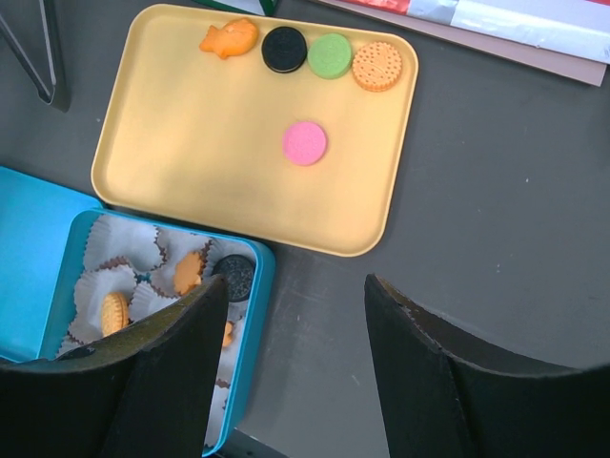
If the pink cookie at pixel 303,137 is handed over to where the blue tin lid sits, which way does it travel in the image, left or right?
left

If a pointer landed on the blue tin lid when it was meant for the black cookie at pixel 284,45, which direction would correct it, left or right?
right

